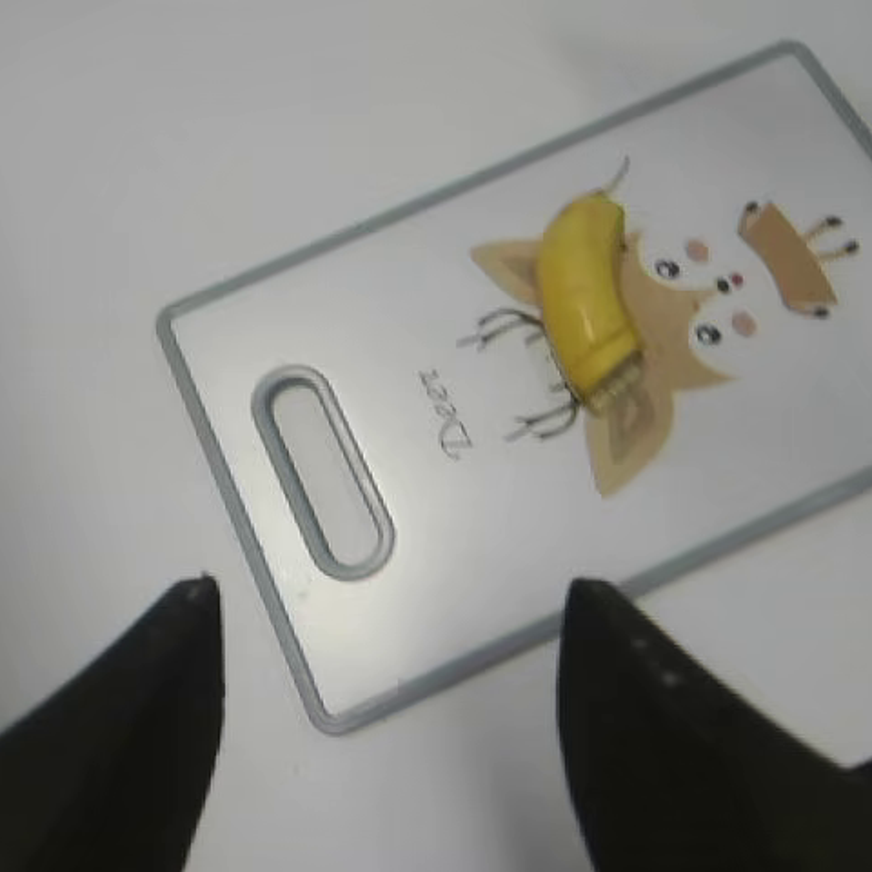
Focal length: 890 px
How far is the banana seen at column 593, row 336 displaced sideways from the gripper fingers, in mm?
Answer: right 93
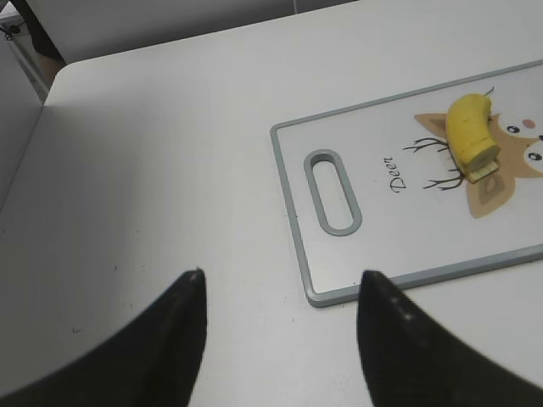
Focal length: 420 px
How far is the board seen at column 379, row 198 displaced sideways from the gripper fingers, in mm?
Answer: right 96
